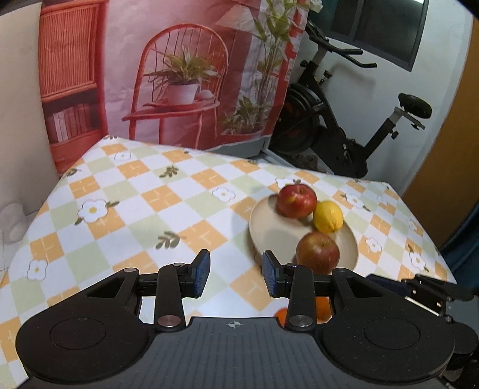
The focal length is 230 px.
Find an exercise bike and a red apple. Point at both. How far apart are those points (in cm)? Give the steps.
Exercise bike: pixel (298, 131), depth ≈ 136.5 cm
Red apple: pixel (296, 201), depth ≈ 35.9 cm
Offset in the image plane ≈ 55.4 cm
Depth offset = 136.5 - 35.9 = 100.6 cm
Distance = √(offset in the image plane² + depth offset²) = √(55.4² + 100.6²) = 114.8 cm
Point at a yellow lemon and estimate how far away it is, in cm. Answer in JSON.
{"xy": [328, 219], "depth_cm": 34.9}
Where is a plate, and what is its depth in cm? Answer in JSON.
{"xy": [275, 232], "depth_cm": 35.9}
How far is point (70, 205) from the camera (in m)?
0.312
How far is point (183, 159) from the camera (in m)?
0.484
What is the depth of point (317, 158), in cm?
146.0
